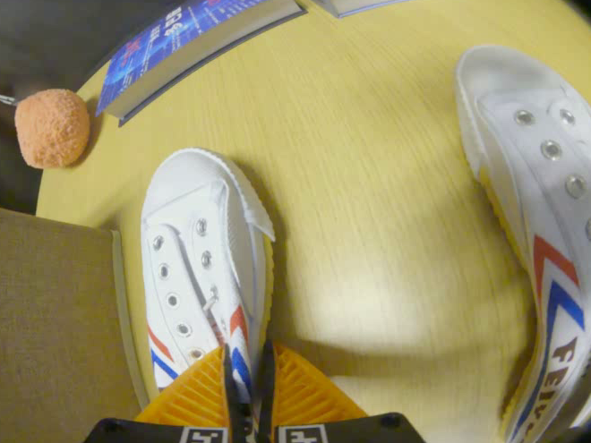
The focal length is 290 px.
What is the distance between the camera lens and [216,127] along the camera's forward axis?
0.224 m

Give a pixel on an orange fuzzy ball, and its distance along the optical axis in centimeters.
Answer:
(53,128), 26.7 centimeters

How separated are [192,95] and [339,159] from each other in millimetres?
179

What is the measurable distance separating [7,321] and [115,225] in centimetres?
16.7

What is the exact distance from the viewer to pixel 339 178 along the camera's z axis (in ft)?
0.557

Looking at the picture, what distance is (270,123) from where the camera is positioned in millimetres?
200

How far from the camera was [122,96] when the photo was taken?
0.256m

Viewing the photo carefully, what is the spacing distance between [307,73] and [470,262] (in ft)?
0.595

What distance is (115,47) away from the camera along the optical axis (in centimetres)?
45.6

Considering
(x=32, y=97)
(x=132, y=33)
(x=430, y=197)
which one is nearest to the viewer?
(x=430, y=197)

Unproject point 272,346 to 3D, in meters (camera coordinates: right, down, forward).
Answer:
(-0.010, 0.070, 0.132)

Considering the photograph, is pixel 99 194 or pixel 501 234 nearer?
pixel 501 234

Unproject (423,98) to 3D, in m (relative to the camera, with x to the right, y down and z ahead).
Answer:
(0.082, -0.086, 0.154)

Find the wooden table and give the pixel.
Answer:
[371, 171]

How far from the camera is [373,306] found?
0.476 feet

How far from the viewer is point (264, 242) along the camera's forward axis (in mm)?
142

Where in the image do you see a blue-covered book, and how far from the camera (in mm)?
(195, 38), 218 mm

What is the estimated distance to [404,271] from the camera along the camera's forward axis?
0.468 feet

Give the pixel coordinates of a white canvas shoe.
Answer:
[200,260]

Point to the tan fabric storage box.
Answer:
(29, 332)
